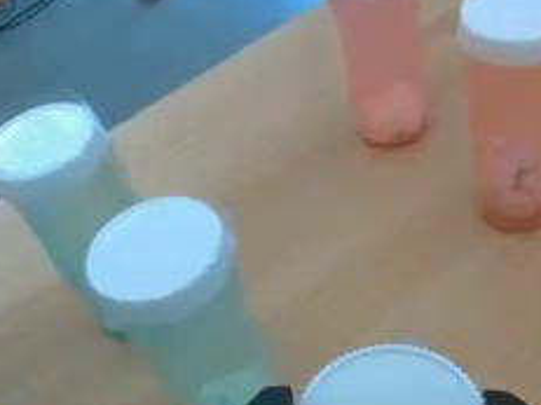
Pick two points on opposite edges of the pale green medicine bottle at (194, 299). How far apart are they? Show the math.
True span ≈ 2.5 cm
Edges: (138, 348), (238, 263)
Apparent span = √((238 − 138)² + (348 − 263)²) = 131 px
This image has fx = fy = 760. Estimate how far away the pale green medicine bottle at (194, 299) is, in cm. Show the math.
Distance = focal length × true span / apparent span = 760 × 2.5 / 131 = 14.5 cm
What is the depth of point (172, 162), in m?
0.250
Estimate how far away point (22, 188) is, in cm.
16.1
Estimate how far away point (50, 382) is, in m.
0.202
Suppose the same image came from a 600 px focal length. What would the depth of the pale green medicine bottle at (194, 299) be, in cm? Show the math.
Distance = focal length × true span / apparent span = 600 × 2.5 / 131 = 11.5 cm
